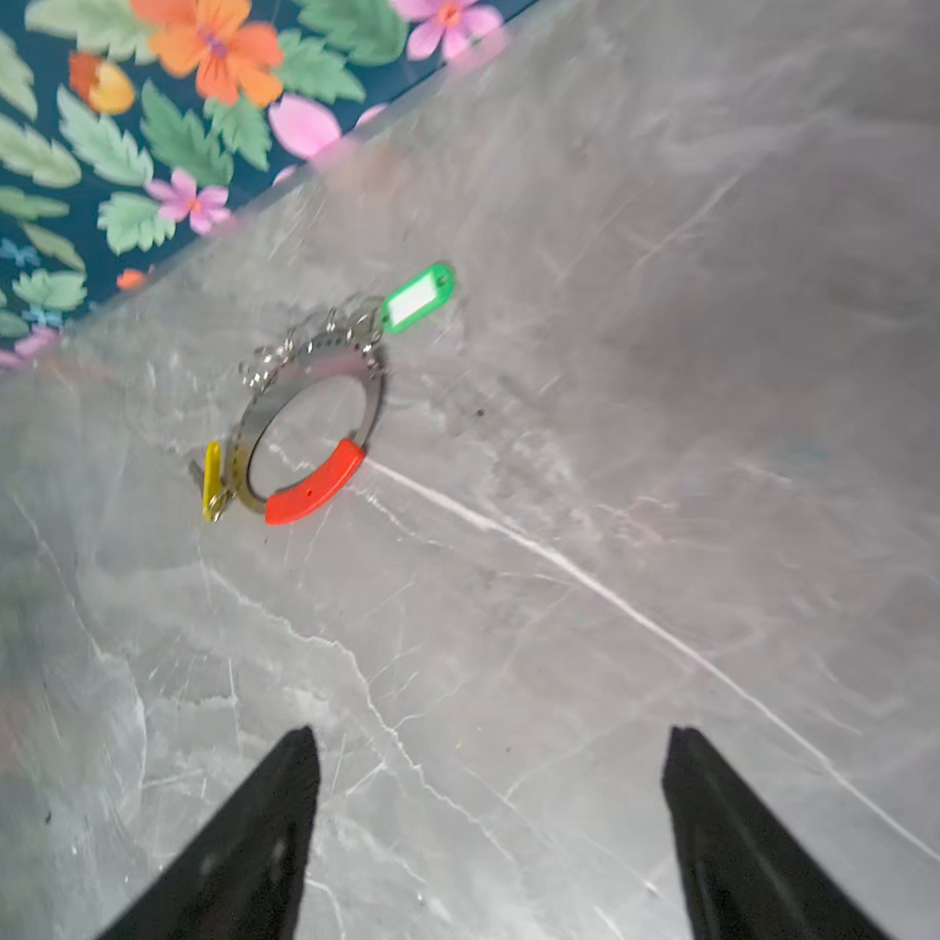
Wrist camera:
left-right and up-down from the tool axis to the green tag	Left: 3.5 centimetres and up: 2.9 centimetres.
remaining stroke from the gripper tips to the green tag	23.0 centimetres.
